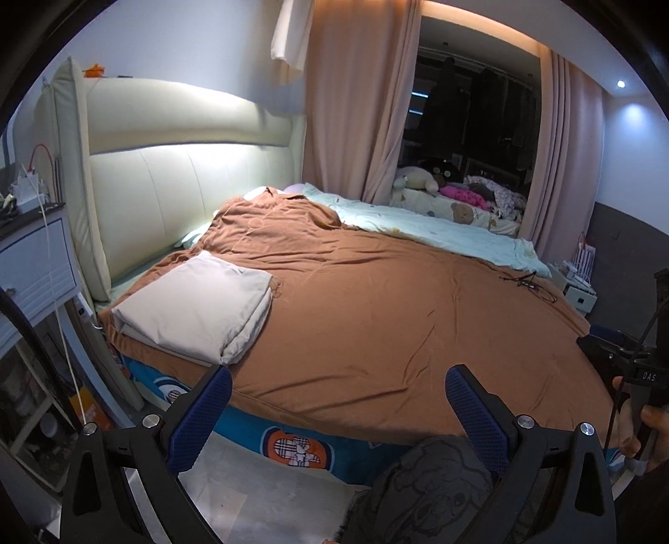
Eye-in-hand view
Prompt: What's the distance from my viewpoint to the point at (x=451, y=158), in cm? Just the number.
Response: 204.7

Prompt: Find the distance between the point at (x=504, y=306) and the camera. I need it in cm. Just the number.
Response: 78.5

Prompt: The point at (x=308, y=248) is it farther from camera than the point at (x=287, y=452)?
Response: yes

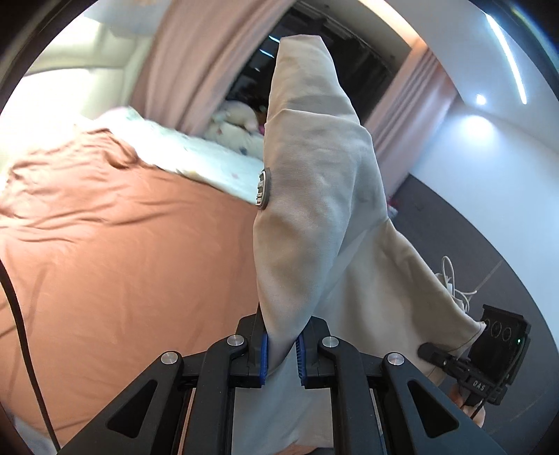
Prompt: What's the distance from my viewpoint to the point at (x=401, y=107), in cm? Just the number.
Response: 136.6

Prompt: Find the distance between the point at (x=265, y=328) and the camera. I need it in cm. Just the number.
Response: 8.6

Prompt: The point at (x=271, y=192) is it farther from camera than the point at (x=176, y=103)?
Response: no

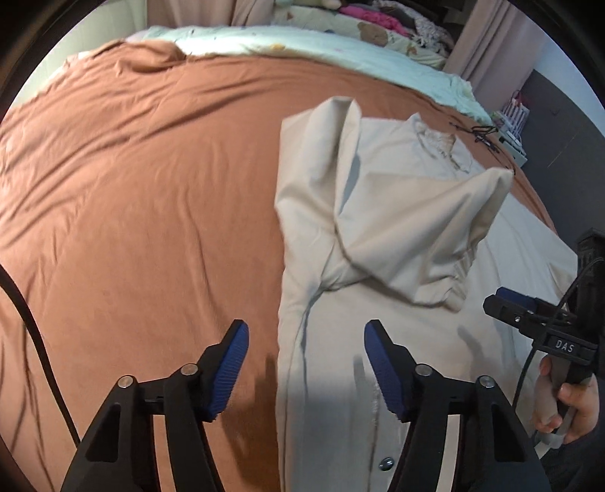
Prompt: What's the distance from my viewpoint to the point at (x=471, y=112), in cm? Just the number.
Response: 64.4

Prompt: Find the distance between the point at (x=221, y=312) and the camera. I need it in cm. Just the number.
Response: 17.7

Prompt: The point at (x=301, y=239) is it farther from camera than the point at (x=383, y=96)?
Response: no

